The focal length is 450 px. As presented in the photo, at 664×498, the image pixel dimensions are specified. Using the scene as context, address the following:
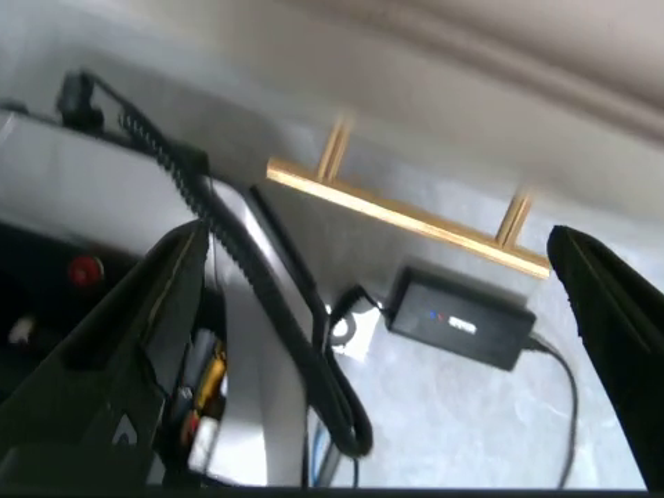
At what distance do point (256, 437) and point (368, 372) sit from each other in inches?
11.84

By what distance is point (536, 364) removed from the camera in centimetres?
74.5

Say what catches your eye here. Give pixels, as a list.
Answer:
- gold handle (390, 208)

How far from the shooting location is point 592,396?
0.755m

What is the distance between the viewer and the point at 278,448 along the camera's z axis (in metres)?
0.500

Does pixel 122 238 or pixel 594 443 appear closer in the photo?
pixel 122 238

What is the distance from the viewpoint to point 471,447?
31.01 inches

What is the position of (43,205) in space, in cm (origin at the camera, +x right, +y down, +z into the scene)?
(-31.3, -4.7, 49.8)

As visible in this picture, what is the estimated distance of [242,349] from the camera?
0.484 m

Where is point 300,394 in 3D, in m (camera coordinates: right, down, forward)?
(-0.034, 0.161, 0.500)

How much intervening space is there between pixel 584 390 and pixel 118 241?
2.465 feet

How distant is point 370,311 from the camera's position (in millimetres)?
736

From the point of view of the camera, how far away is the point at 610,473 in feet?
2.588

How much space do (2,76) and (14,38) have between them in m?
0.060

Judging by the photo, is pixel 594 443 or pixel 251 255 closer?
pixel 251 255

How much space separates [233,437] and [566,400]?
0.574 metres

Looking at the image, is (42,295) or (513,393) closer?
(42,295)

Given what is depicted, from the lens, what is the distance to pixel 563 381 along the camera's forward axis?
74.8 centimetres
